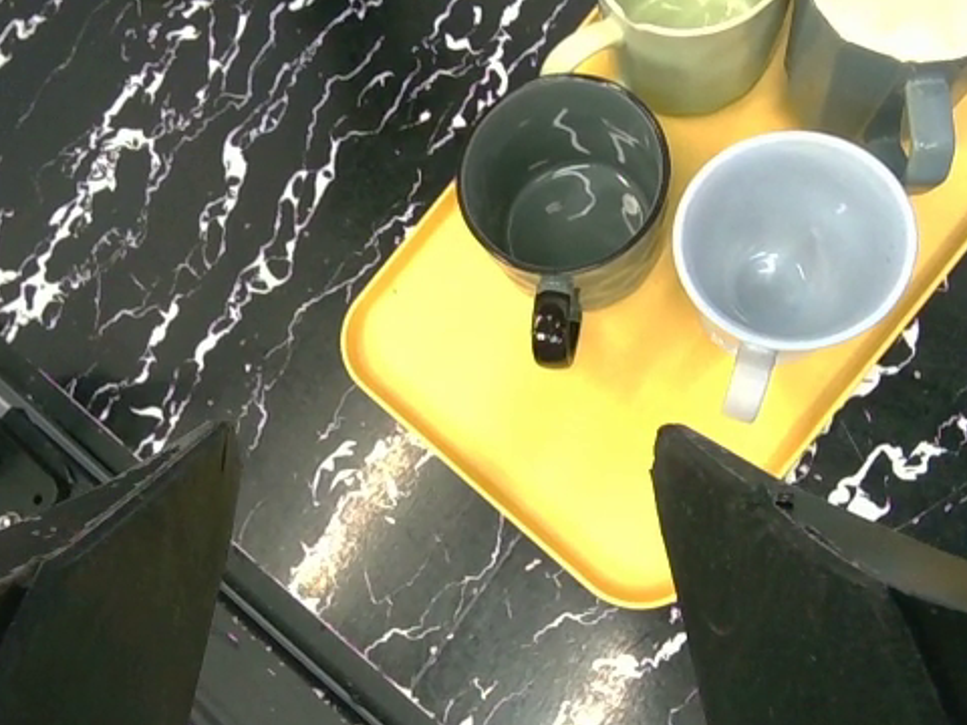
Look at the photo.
The distance between the lens and the yellow tray at 550,444 is 39.4 cm.
The gap from the gripper tips to the dark mug at 563,176 is around 28.5 cm.
For alignment with the yellow tray at 550,444, the direction of travel is right.
